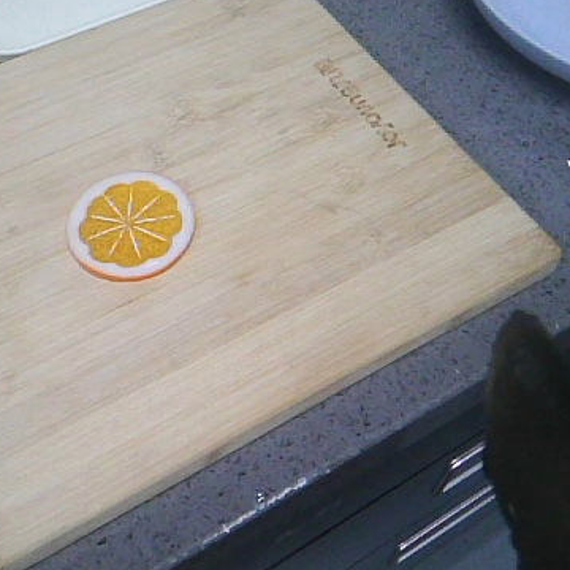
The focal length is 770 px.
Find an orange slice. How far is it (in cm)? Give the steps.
Location: (132, 220)
Edges: (67, 225), (193, 225)
Apparent size = 193 - 67 = 126 px
Real size: about 5.7 cm
Distance = focal length * real size / apparent size = 770 * 5.7 / 126 = 34.8 cm
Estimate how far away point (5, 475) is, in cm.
28.9
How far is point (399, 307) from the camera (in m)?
0.325
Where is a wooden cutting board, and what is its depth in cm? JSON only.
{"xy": [353, 236], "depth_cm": 34.6}
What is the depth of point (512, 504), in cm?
9.4
